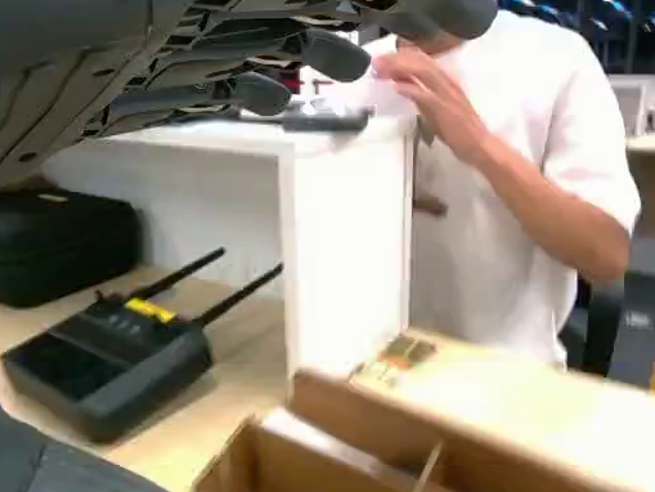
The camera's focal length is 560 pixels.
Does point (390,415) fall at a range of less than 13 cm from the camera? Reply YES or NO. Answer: NO
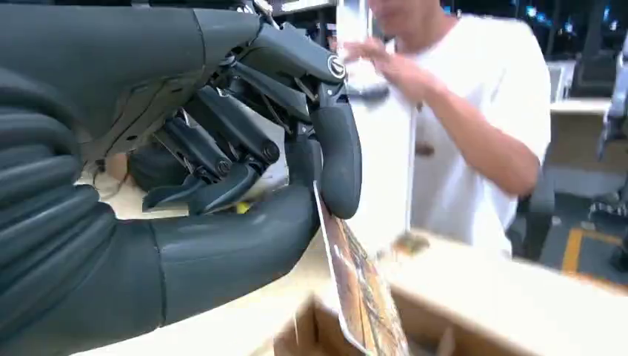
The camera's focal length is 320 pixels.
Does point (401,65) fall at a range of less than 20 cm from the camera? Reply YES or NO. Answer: NO
